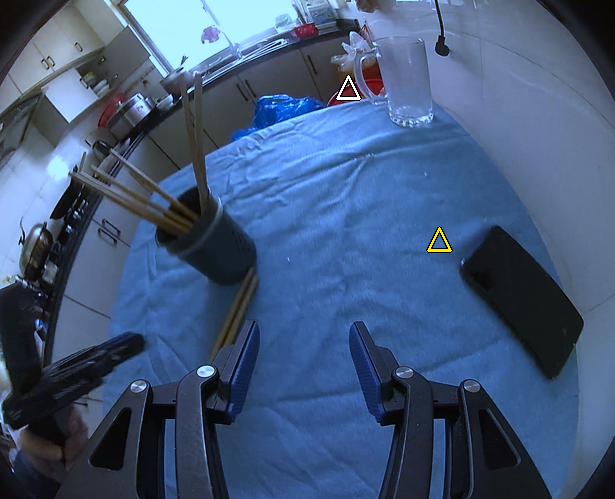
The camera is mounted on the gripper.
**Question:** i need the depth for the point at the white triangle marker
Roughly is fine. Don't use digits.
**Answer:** Sixty-five centimetres.

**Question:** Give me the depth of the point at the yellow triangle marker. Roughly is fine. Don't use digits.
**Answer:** Twenty-two centimetres.

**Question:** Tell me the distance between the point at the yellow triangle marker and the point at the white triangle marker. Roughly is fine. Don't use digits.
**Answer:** Seventy-four centimetres.

